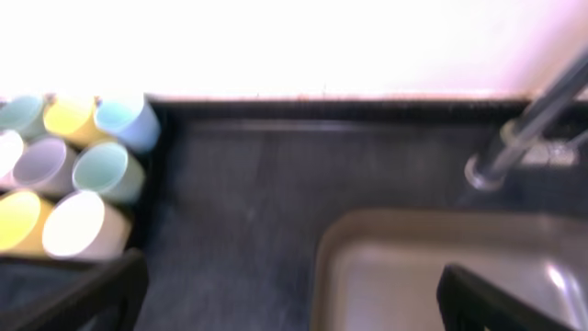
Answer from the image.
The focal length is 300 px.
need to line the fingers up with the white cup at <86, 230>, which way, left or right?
Left, that's it.
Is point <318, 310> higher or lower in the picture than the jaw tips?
In the picture, point <318, 310> appears lower than the jaw tips.
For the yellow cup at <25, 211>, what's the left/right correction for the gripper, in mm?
Something like 346 millimetres left.
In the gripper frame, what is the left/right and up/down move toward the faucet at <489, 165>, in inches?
Shift 9.3 inches right and 3.7 inches down.
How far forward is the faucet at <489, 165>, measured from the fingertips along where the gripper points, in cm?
Around 25.8 centimetres forward.
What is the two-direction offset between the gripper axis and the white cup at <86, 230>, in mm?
Shift 247 millimetres left and 155 millimetres down.
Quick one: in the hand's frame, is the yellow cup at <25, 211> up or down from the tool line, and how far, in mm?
It's 152 millimetres down.
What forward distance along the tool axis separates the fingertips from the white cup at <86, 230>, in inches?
Approximately 7.9 inches.
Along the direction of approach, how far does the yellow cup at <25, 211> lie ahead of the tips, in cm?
Around 23.4 centimetres forward.
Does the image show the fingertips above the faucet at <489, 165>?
No.
